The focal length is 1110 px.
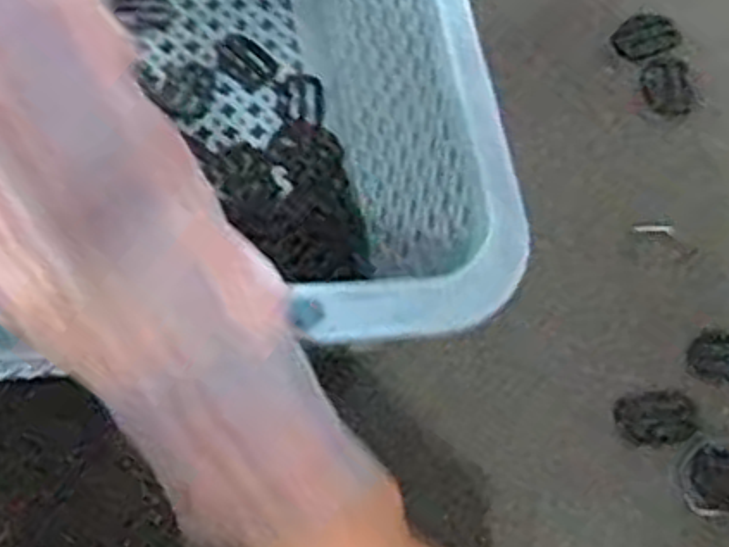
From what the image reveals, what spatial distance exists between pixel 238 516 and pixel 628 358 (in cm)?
26.1

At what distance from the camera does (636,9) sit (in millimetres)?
599

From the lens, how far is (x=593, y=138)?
563mm

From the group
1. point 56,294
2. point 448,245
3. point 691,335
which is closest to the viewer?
point 56,294

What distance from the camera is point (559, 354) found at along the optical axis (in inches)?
19.96

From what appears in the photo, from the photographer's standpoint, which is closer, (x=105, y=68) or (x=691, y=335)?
(x=105, y=68)

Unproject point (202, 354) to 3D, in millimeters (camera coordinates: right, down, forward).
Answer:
(-42, 21, 284)

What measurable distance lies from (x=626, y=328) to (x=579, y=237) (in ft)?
0.168

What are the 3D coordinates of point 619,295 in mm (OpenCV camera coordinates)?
(119, 11, 523)

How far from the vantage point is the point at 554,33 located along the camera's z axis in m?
0.588

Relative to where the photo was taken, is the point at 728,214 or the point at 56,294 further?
the point at 728,214

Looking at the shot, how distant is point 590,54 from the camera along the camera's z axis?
1.916 ft

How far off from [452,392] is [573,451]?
0.058 m

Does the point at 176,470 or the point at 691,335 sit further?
the point at 691,335

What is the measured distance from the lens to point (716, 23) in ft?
1.957

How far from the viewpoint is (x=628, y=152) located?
561 millimetres

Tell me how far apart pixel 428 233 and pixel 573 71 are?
0.521 ft

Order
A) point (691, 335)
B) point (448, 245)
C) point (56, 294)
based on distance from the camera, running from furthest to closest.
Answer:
point (691, 335)
point (448, 245)
point (56, 294)

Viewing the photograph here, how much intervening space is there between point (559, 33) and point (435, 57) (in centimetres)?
14.2

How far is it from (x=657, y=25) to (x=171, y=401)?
40.1 cm

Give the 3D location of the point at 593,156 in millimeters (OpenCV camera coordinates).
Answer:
(114, -58, 559)

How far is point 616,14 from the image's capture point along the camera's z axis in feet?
1.958

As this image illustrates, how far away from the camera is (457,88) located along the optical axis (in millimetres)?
452
